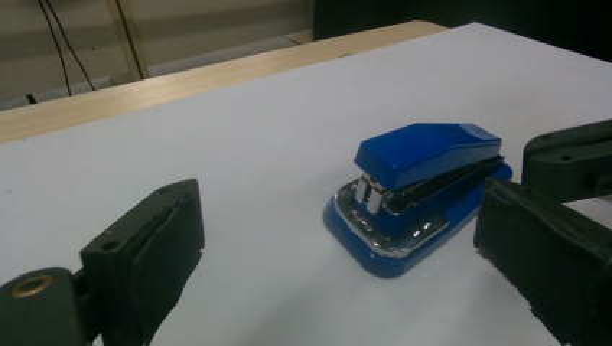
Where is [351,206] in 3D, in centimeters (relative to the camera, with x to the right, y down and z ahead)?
(2.4, 1.8, 16.9)

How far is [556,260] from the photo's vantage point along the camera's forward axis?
0.216 feet

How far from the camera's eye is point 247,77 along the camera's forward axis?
1.193ft

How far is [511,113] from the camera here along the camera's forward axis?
0.955ft

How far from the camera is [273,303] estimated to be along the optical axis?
0.147 meters

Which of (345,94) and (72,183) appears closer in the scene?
(72,183)

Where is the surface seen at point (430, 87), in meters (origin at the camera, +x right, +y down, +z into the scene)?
(0.128, -0.088, 0.320)

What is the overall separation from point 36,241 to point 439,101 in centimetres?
32.0

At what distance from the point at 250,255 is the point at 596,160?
0.155m

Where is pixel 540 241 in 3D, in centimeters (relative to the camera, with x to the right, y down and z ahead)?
(5.2, 1.5, 6.9)

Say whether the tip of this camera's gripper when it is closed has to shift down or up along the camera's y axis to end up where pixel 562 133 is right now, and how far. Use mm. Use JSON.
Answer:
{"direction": "up", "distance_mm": 24}

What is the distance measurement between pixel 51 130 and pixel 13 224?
0.128 metres

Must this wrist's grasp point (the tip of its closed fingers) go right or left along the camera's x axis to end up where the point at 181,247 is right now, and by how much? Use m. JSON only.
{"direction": "left", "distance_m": 0.040}

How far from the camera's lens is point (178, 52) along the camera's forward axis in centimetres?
131.0

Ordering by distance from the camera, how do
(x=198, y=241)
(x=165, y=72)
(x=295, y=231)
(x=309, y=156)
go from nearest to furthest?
1. (x=198, y=241)
2. (x=295, y=231)
3. (x=309, y=156)
4. (x=165, y=72)

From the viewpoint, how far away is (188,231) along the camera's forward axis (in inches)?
3.17

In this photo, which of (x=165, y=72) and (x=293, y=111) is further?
(x=165, y=72)

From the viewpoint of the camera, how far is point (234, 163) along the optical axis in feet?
0.717

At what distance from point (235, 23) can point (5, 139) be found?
51.31 inches

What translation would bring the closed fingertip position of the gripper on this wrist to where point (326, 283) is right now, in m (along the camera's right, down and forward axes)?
(0.001, 0.047, 0.042)

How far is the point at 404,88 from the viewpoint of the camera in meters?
0.316

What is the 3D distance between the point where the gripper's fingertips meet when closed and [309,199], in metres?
0.084

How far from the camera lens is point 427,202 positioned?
6.83 inches

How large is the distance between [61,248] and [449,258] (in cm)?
20.6

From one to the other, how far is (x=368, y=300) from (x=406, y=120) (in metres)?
0.172

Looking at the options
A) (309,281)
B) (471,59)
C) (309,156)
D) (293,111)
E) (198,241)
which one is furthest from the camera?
(471,59)

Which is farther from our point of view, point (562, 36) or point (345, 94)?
point (562, 36)
